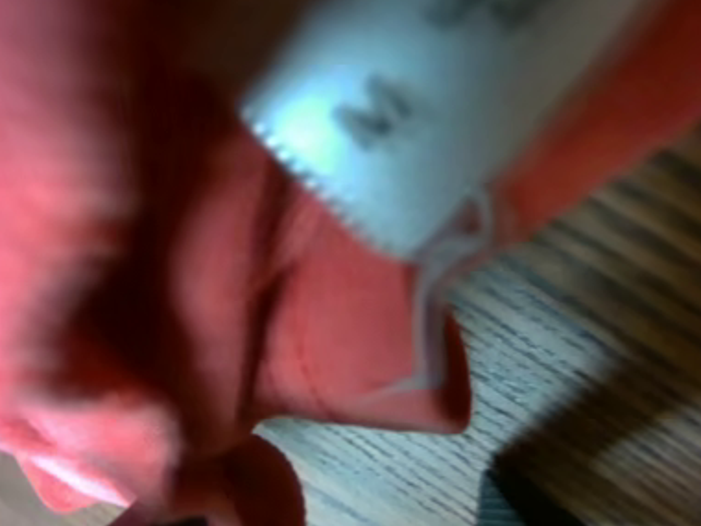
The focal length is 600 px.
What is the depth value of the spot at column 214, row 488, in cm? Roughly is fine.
Looks like 9 centimetres.
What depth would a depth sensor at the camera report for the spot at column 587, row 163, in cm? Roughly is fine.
Close to 7 centimetres.
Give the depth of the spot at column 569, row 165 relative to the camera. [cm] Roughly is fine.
Estimated at 7 centimetres.
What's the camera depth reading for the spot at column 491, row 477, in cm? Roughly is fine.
I'd estimate 9 centimetres.
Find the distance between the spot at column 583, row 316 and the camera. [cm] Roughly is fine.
Roughly 8 centimetres.
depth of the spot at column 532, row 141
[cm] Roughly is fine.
6 centimetres from the camera.
